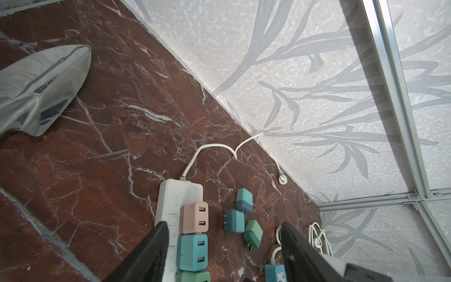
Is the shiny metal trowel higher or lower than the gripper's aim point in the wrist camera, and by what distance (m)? Up by 0.057 m
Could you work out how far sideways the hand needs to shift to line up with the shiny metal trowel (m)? Left by 0.243 m
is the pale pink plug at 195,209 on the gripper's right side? No
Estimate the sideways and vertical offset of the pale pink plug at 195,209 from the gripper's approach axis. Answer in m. Left by 0.045 m, down by 0.109 m
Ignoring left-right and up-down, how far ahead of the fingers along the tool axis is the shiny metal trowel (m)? 0.157 m
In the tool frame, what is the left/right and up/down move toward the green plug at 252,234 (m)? Right by 0.068 m, down by 0.272 m
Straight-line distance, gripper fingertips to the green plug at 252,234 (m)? 0.334 m
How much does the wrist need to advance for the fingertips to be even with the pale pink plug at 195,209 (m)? 0.107 m
